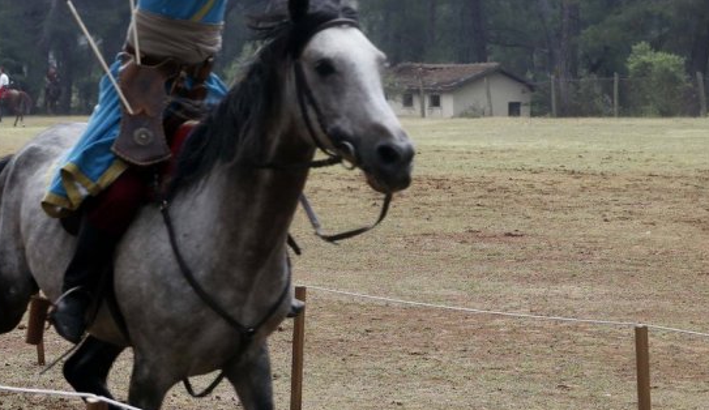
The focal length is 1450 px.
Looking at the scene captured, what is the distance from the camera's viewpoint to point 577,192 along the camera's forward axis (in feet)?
68.2

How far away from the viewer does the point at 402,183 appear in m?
4.42

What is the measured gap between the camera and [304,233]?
17.1 metres

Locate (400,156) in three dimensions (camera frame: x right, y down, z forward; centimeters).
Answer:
(14, -15, 441)

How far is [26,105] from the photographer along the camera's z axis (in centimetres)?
5526

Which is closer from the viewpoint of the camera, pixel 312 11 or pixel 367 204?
pixel 312 11

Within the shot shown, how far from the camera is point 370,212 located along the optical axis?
19183mm

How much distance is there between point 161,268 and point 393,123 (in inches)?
47.2

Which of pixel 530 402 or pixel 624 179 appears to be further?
pixel 624 179

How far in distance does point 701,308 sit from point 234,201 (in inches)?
300

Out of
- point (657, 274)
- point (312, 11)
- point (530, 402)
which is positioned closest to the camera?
point (312, 11)

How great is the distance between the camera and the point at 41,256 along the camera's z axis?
6.08 metres

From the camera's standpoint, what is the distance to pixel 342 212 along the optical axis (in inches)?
743

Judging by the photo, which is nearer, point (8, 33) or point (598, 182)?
point (598, 182)

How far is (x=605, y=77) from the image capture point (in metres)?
61.8

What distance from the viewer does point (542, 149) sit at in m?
29.6

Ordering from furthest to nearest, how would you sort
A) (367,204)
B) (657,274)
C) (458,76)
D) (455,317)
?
(458,76)
(367,204)
(657,274)
(455,317)

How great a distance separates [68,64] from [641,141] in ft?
144

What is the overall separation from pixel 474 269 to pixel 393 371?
16.5 feet

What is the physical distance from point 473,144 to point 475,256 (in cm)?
1733

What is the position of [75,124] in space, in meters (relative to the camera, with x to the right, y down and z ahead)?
(-1.35, -0.39, 7.04)

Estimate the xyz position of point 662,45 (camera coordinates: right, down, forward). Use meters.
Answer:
(12.66, -6.57, 58.88)

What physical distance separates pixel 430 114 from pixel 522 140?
1244 inches
